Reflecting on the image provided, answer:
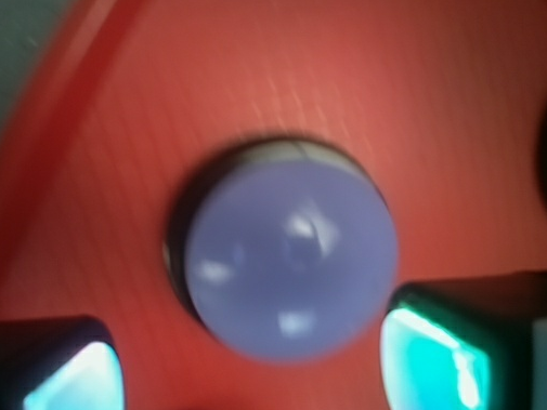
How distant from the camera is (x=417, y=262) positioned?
0.164m

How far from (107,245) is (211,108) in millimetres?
66

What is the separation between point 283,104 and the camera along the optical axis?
0.141 metres

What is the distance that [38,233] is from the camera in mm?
127

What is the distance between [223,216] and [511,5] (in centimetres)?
16.2

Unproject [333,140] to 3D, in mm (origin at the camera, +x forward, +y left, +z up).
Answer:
(147, -24, 27)

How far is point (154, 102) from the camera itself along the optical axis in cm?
13.0

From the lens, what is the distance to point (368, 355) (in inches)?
6.49

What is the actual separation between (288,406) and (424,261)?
0.299 feet

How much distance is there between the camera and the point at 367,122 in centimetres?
14.9

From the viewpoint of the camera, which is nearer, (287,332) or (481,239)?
(287,332)

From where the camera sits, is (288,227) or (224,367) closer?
(288,227)

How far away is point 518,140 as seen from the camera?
16.6cm

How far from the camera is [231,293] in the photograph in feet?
0.371

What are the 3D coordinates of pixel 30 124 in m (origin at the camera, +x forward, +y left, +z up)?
(0.120, 0.086, 0.029)

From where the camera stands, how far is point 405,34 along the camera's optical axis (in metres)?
0.147

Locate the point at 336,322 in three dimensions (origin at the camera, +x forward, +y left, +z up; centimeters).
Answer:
(12.1, -2.1, -4.0)

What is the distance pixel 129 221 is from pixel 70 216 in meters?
0.022

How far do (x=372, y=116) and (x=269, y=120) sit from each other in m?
0.043

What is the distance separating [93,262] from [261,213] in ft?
0.236
